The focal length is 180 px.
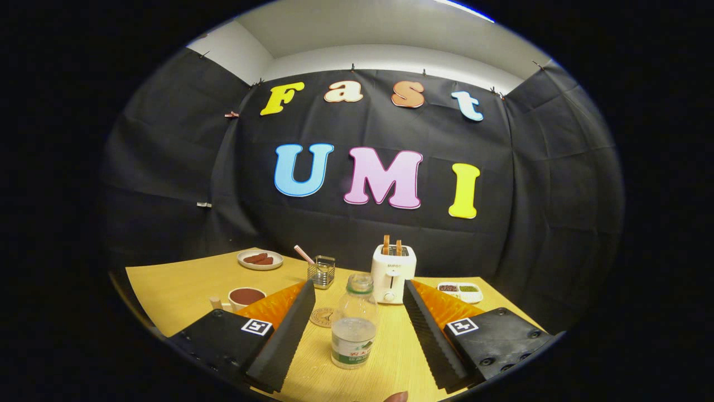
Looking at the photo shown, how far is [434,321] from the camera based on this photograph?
7.5 centimetres

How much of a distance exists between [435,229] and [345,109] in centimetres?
84.6

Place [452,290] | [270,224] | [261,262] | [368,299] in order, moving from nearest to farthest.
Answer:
[368,299] → [452,290] → [261,262] → [270,224]

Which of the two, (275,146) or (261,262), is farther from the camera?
(275,146)

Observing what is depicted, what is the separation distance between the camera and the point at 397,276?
45.6 centimetres

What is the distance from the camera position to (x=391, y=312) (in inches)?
16.46

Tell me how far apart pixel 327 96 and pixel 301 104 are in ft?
0.562

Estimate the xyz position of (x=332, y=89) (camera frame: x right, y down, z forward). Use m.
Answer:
(-0.175, -0.832, 0.884)

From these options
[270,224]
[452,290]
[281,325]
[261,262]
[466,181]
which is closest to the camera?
[281,325]

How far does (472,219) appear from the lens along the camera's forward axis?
0.761 m

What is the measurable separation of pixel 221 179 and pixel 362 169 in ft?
3.037

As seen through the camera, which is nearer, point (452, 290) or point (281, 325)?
point (281, 325)

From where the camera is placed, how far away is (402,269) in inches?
18.00

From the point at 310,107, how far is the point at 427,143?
70.6 cm

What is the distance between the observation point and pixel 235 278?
482mm

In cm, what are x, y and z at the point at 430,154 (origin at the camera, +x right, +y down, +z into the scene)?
(33.3, -29.2, 79.7)

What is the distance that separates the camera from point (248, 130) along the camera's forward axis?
94.7 cm

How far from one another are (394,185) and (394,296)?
54.0cm

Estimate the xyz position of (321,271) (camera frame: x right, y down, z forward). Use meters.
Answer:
(-0.129, 0.233, 0.551)

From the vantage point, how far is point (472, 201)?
2.507 ft

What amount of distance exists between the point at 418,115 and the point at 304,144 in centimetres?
62.7

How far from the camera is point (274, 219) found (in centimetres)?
89.1

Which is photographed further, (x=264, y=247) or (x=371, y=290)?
(x=264, y=247)
